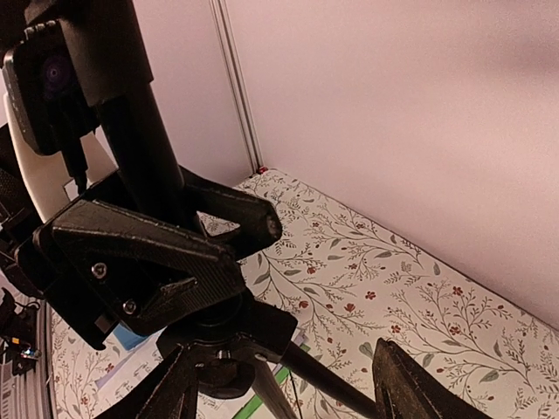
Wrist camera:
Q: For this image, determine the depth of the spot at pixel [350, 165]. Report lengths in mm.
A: 580 millimetres
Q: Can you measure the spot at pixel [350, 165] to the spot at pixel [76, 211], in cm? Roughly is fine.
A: 54 centimetres
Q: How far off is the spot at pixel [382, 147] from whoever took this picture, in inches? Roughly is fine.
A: 19 inches
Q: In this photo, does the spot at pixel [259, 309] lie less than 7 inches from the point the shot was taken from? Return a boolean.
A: true
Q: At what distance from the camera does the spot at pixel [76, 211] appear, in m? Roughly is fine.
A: 0.10 metres
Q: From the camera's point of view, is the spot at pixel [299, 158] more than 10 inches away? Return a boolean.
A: true
